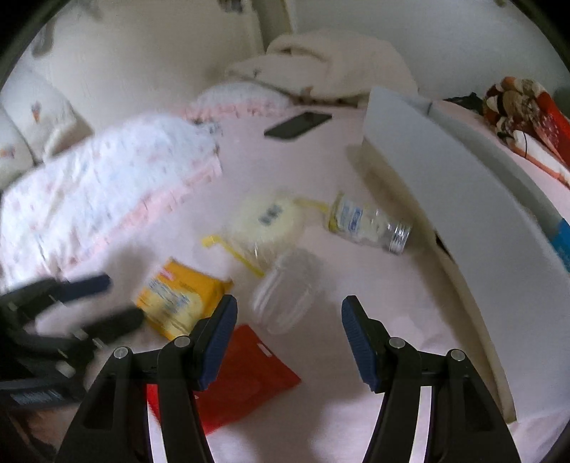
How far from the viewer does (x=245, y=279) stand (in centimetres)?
19.8

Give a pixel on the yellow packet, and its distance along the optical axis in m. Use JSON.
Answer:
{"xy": [177, 302], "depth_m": 0.170}

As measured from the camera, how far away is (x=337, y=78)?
1.543ft

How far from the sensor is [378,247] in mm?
196

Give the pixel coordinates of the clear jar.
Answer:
(288, 296)

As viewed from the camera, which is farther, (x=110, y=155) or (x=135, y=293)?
(x=110, y=155)

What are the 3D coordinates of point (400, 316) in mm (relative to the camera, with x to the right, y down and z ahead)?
(87, 58, 150)

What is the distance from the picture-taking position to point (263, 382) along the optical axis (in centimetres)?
13.3

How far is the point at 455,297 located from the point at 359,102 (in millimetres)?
555

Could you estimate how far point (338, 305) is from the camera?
167mm

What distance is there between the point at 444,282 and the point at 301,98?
65.6 cm

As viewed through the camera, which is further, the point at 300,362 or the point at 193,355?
the point at 300,362

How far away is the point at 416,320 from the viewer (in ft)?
0.474

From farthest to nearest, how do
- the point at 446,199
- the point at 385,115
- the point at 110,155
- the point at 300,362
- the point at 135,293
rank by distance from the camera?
the point at 110,155
the point at 135,293
the point at 385,115
the point at 300,362
the point at 446,199

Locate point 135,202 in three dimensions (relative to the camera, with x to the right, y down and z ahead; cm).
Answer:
(-24.7, -6.5, 28.6)

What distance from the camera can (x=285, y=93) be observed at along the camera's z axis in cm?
54.9

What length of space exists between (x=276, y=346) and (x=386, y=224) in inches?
5.36

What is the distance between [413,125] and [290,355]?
0.656 feet

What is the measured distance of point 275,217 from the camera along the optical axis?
0.197 m
